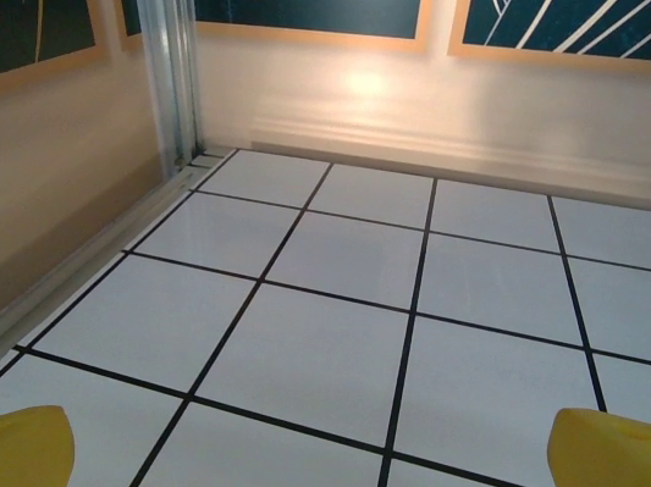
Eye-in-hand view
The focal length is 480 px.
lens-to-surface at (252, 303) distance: 30 centimeters
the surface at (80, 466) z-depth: 20 centimeters
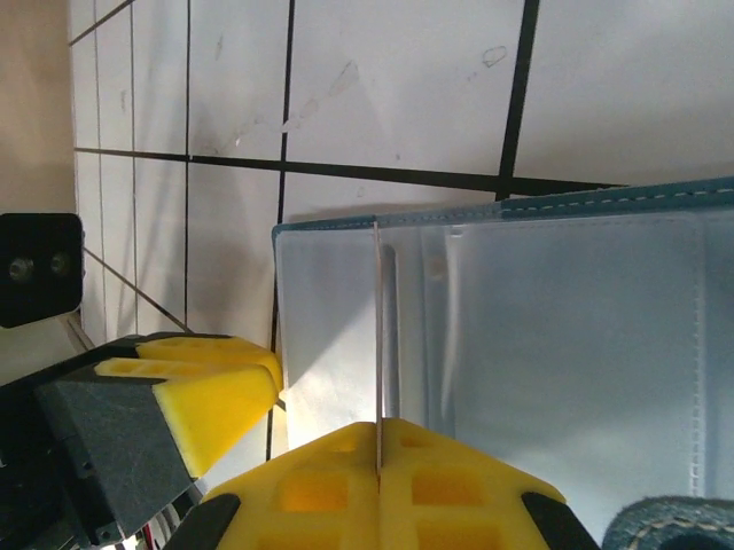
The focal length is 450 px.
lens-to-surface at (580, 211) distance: 9 centimeters
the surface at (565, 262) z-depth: 9 centimeters
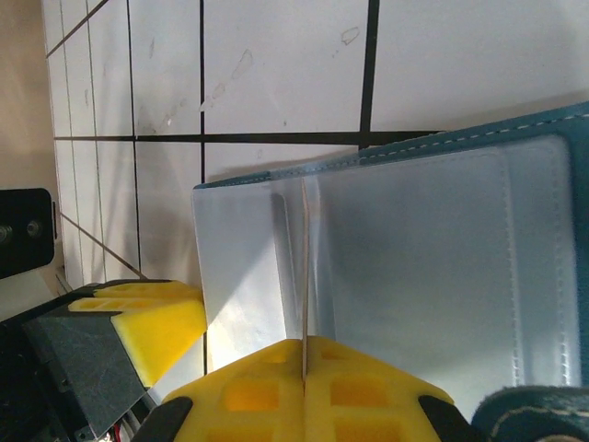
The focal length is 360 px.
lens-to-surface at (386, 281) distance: 10 centimeters
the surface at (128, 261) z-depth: 29 centimeters
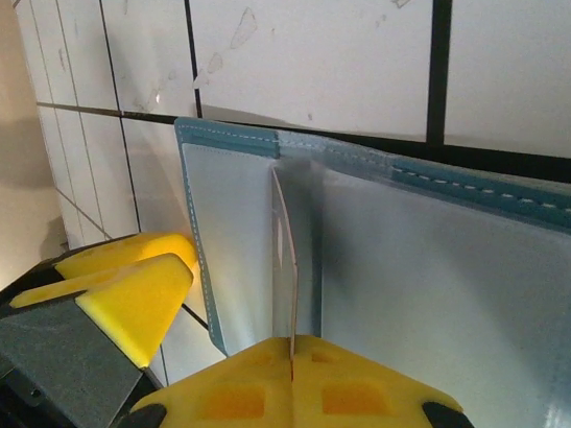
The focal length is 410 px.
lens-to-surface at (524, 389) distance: 7 centimeters
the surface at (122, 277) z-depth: 15 centimeters
